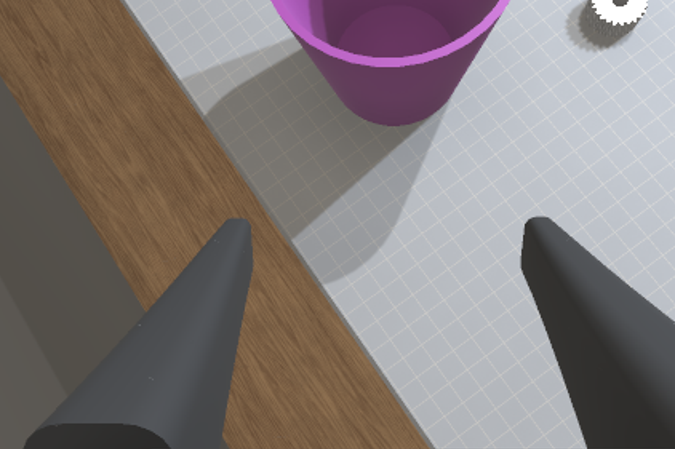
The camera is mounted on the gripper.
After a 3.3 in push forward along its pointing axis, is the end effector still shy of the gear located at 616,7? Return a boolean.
true
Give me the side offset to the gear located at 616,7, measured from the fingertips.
right 0.111 m
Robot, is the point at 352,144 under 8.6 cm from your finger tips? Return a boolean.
false
